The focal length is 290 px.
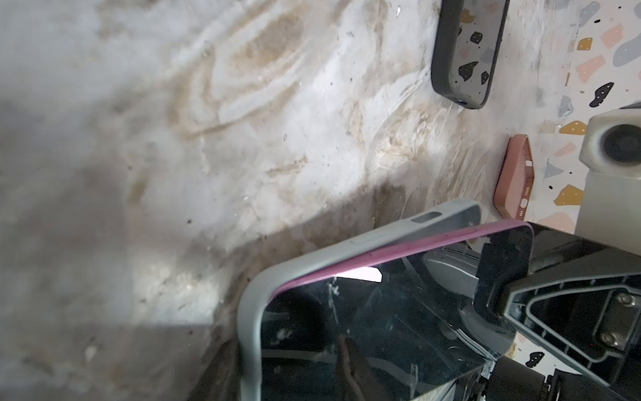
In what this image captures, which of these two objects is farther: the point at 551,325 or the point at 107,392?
the point at 551,325

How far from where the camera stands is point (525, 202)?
42.5cm

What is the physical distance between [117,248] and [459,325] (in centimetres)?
16.5

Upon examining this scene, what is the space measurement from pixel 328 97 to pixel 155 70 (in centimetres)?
6.0

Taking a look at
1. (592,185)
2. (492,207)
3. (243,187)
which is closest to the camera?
(243,187)

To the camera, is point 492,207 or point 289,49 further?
point 492,207

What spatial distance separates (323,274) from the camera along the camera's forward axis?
100 millimetres

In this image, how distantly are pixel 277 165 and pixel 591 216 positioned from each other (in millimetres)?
211

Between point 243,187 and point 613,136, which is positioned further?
point 613,136

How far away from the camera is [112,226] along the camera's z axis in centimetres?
6.1

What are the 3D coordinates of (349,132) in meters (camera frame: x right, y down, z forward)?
(0.011, -0.026, 0.119)

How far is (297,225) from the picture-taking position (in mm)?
107

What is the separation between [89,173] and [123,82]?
1.9 cm

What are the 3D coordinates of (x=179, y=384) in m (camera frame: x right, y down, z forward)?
(-0.041, 0.050, 0.082)

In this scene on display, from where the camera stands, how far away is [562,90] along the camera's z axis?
53.5 cm

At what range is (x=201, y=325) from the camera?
84 millimetres

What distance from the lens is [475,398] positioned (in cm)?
38.7

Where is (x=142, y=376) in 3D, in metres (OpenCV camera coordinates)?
(-0.047, 0.043, 0.073)

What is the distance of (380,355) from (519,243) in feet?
0.293

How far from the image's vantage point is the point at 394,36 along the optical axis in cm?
13.0

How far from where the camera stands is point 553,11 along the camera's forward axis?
1.206 ft

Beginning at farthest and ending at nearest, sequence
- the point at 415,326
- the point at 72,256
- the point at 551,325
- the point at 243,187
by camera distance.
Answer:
the point at 551,325 → the point at 415,326 → the point at 243,187 → the point at 72,256

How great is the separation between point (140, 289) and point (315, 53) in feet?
0.276
